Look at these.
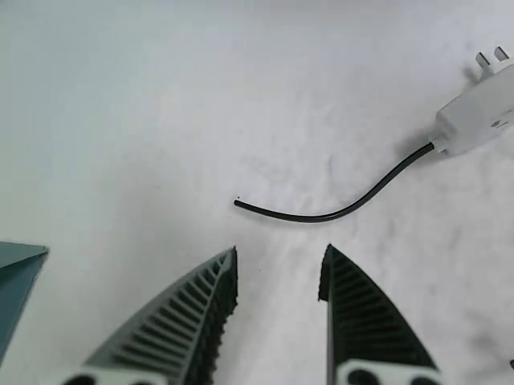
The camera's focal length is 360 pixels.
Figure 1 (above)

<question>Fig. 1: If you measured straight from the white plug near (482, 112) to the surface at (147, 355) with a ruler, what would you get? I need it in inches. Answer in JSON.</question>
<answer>{"answer_in": 6.7}</answer>
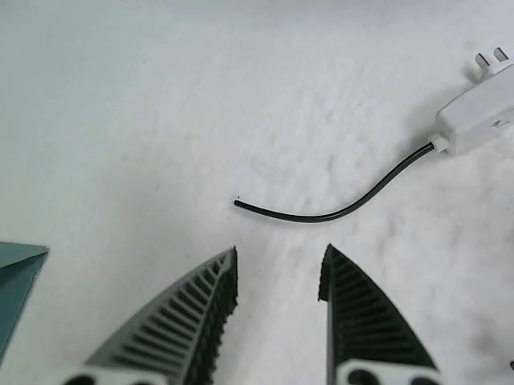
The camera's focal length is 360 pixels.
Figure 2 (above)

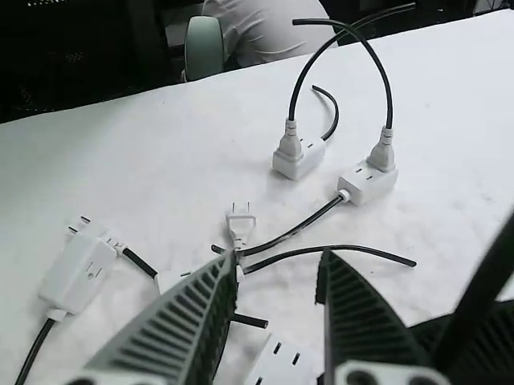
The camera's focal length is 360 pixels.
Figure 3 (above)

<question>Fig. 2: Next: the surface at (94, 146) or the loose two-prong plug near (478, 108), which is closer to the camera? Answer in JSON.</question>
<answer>{"answer": "loose two-prong plug near (478, 108)"}</answer>
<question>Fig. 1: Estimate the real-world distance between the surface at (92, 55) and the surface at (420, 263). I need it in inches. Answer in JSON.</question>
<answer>{"answer_in": 9.5}</answer>
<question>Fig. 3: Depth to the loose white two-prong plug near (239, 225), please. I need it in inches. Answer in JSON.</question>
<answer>{"answer_in": 10.2}</answer>
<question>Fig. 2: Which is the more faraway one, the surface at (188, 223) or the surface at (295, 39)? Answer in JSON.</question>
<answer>{"answer": "surface at (295, 39)"}</answer>
